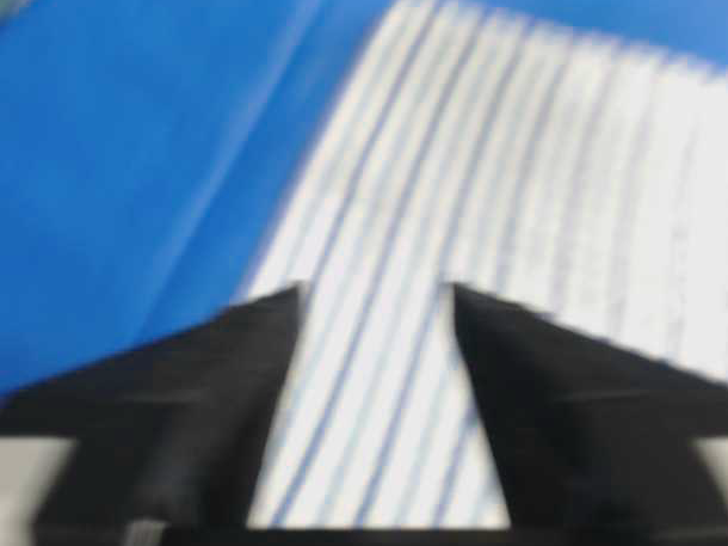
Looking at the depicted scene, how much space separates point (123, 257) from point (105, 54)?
0.470ft

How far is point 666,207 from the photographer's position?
0.39 meters

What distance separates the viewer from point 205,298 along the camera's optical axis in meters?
0.35

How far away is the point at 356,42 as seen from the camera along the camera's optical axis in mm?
457

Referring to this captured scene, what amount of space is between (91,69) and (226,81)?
7.7 cm

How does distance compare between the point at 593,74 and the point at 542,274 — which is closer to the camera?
the point at 542,274

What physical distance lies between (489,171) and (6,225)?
24.6 cm

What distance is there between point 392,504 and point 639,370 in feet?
0.73

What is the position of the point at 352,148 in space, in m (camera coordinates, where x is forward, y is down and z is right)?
(0.407, -0.067, -0.006)

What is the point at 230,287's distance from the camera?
0.36 metres

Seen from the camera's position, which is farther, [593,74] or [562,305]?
[593,74]

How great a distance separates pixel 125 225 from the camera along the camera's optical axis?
0.37 meters

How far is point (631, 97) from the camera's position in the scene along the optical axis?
44.1 cm

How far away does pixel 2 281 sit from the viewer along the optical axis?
1.163ft

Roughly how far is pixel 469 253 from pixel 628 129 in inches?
5.11

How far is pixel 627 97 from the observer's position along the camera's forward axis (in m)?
0.44

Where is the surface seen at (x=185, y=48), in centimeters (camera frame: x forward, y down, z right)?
(44.3, -13.2, -10.5)

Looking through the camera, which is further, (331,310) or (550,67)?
(550,67)

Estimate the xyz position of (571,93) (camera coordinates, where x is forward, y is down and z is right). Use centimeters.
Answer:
(43.8, -10.3, 11.9)

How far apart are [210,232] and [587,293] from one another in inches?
7.27

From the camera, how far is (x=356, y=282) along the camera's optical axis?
14.21 inches
